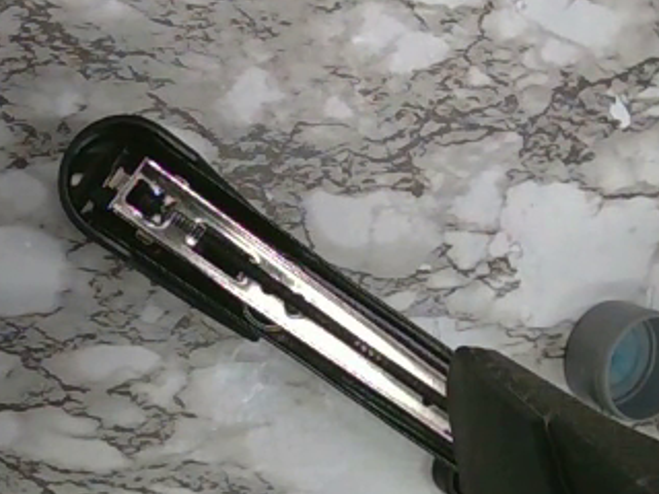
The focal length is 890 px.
nearer the camera? the spot at [176, 260] or the spot at [279, 433]
A) the spot at [279, 433]
B) the spot at [176, 260]
B) the spot at [176, 260]
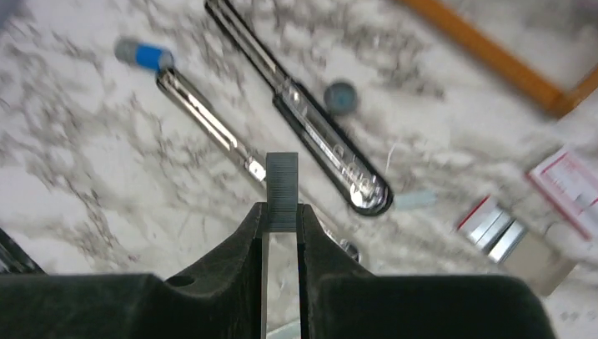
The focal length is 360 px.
nearer the camera? the staples at pixel [281, 178] or the stapler at pixel [310, 125]
A) the stapler
B) the staples
B) the staples
